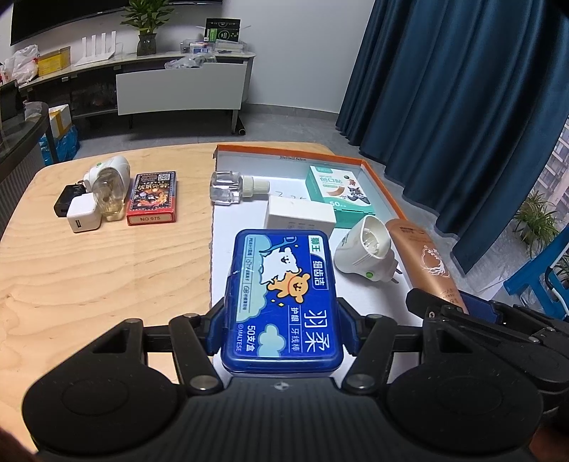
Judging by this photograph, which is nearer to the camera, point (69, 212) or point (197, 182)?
point (69, 212)

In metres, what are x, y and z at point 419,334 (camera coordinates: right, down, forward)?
(0.052, 0.035, 0.089)

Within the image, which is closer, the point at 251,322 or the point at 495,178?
the point at 251,322

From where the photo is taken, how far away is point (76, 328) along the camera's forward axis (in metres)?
0.177

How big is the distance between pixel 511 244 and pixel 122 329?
74.32 inches

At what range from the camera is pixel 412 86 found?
3.589 ft

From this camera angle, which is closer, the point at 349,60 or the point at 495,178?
the point at 495,178

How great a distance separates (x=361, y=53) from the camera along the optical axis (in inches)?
50.55

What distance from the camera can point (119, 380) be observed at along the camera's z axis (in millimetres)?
52

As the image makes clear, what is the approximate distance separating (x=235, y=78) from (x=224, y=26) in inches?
17.85

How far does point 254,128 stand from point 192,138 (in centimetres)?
39.0

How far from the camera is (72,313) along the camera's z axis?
184mm

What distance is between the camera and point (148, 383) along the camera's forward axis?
54 millimetres

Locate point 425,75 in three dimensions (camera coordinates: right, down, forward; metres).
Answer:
(0.681, -0.812, 0.958)

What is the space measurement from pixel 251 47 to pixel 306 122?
2.096 feet

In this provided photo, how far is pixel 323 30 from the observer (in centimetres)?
125.2

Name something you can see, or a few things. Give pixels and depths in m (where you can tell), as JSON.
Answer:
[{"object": "plaster box", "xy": [338, 194], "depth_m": 0.335}, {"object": "clear refill bottle", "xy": [233, 187]}, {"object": "blue floss-pick box", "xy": [283, 300], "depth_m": 0.132}, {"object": "orange-rimmed tray", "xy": [382, 180]}, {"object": "card deck", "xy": [152, 199], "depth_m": 0.286}, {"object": "white plug-in vaporiser", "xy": [363, 251], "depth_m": 0.236}]

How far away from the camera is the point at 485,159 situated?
0.789m
